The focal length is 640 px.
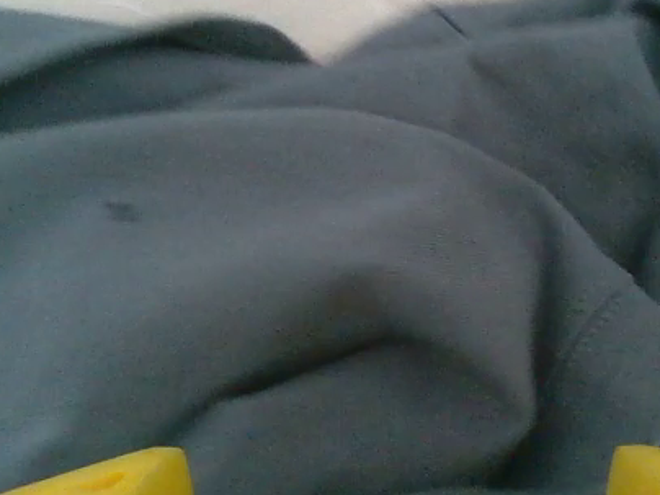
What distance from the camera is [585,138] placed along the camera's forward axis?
147mm

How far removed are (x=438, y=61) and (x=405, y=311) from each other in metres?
0.058

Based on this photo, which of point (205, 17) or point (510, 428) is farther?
point (205, 17)

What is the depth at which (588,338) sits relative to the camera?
5.08 inches

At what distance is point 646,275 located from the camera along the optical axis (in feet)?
0.495

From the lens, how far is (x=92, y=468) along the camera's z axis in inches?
3.40

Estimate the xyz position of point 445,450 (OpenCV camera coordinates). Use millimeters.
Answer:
(22, 39, 121)

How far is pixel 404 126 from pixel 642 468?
7.9 centimetres

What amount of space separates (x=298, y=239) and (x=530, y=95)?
6.7 centimetres

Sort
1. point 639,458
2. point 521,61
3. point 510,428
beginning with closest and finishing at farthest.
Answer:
point 639,458 < point 510,428 < point 521,61

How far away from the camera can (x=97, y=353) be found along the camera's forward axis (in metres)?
0.122

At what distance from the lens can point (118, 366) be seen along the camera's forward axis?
4.74 inches

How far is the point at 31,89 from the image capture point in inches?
5.73

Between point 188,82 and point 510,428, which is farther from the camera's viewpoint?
point 188,82

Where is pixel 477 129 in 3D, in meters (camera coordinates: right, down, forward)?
(0.033, -0.026, 0.139)

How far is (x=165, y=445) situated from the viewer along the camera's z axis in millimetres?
121

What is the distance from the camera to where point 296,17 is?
171mm

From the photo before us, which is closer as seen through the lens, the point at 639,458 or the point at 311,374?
the point at 639,458

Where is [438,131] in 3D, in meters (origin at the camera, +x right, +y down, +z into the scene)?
(0.023, -0.024, 0.133)

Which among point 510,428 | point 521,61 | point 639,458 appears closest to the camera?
point 639,458

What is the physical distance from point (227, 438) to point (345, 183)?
0.053 metres

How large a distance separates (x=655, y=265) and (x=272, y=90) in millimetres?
100

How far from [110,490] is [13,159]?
0.084 meters
